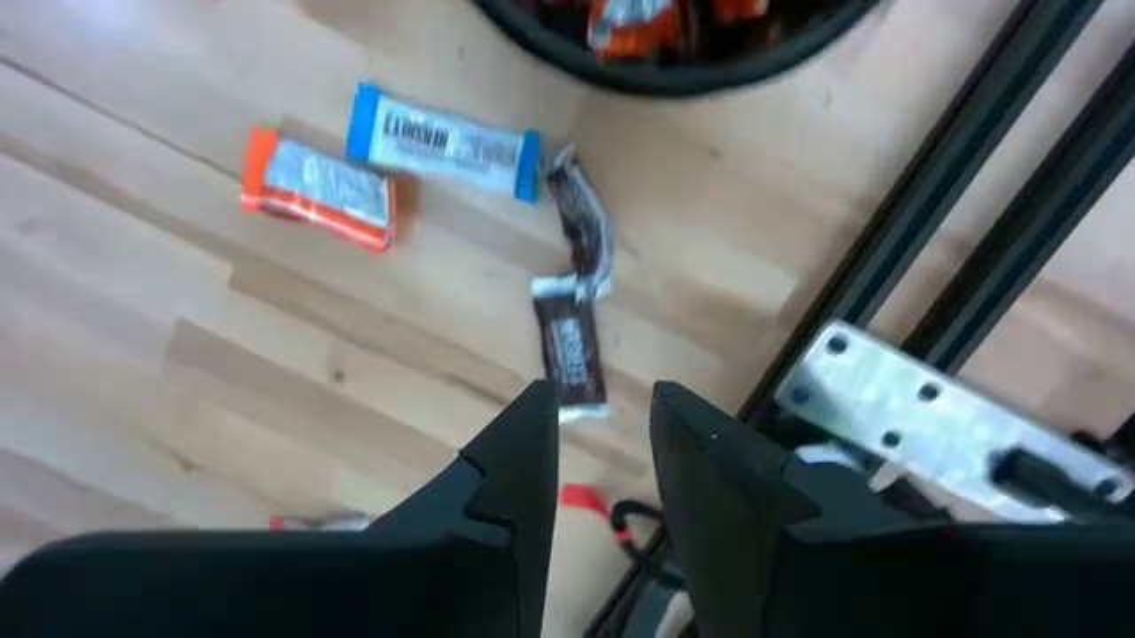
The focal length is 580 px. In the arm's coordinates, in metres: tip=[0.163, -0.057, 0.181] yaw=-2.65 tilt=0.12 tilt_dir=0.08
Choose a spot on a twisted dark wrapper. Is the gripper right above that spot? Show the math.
Twisted dark wrapper: at (580, 215)
Where the gripper would land: (628, 236)
Error right in the image ≈ -0.022 m
Error up in the image ≈ 0.013 m
Image right, in the arm's axes = (cos(yaw), sin(yaw)) = (cos(-2.65), sin(-2.65)) = (-0.882, -0.472)
Image up, in the arm's axes = (-sin(yaw), cos(yaw)) = (0.472, -0.882)
Move = error right × image right + error up × image up = -0.022 × (-0.882, -0.472) + 0.013 × (0.472, -0.882) = (0.026, -0.001) m
Target = tip + move = (0.163, -0.057) + (0.026, -0.001) = (0.189, -0.058) m
Length of the move = √(0.026² + (-0.001)²) = 0.026 m
Lined up (within 0.02 m)? 0.026 ≥ 0.02, so no
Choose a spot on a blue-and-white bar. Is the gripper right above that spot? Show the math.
Blue-and-white bar: at (444, 142)
Where the gripper would land: (628, 236)
Error right in the image ≈ -0.086 m
Error up in the image ≈ 0.046 m
Image right, in the arm's axes = (cos(yaw), sin(yaw)) = (cos(-2.65), sin(-2.65)) = (-0.882, -0.472)
Image up, in the arm's axes = (-sin(yaw), cos(yaw)) = (0.472, -0.882)
Move = error right × image right + error up × image up = -0.086 × (-0.882, -0.472) + 0.046 × (0.472, -0.882) = (0.098, 0.000) m
Target = tip + move = (0.163, -0.057) + (0.098, 0.000) = (0.261, -0.057) m
Length of the move = √(0.098² + 0.000²) = 0.098 m
Lined up (within 0.02 m)? 0.098 ≥ 0.02, so no
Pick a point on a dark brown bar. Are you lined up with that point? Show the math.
Dark brown bar: at (571, 355)
Where the gripper would land: (628, 236)
Error right in the image ≈ -0.027 m
Error up in the image ≈ -0.061 m
Image right, in the arm's axes = (cos(yaw), sin(yaw)) = (cos(-2.65), sin(-2.65)) = (-0.882, -0.472)
Image up, in the arm's axes = (-sin(yaw), cos(yaw)) = (0.472, -0.882)
Move = error right × image right + error up × image up = -0.027 × (-0.882, -0.472) + (-0.061) × (0.472, -0.882) = (-0.005, 0.067) m
Target = tip + move = (0.163, -0.057) + (-0.005, 0.067) = (0.158, 0.010) m
Length of the move = √((-0.005)² + 0.067²) = 0.067 m
Lined up (within 0.02 m)? 0.067 ≥ 0.02, so no
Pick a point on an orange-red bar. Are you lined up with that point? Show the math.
Orange-red bar: at (320, 181)
Where the gripper would land: (628, 236)
Error right in the image ≈ -0.147 m
Error up in the image ≈ 0.028 m
Image right, in the arm's axes = (cos(yaw), sin(yaw)) = (cos(-2.65), sin(-2.65)) = (-0.882, -0.472)
Image up, in the arm's axes = (-sin(yaw), cos(yaw)) = (0.472, -0.882)
Move = error right × image right + error up × image up = -0.147 × (-0.882, -0.472) + 0.028 × (0.472, -0.882) = (0.143, 0.045) m
Target = tip + move = (0.163, -0.057) + (0.143, 0.045) = (0.306, -0.012) m
Length of the move = √(0.143² + 0.045²) = 0.150 m
Lined up (within 0.02 m)? 0.150 ≥ 0.02, so no
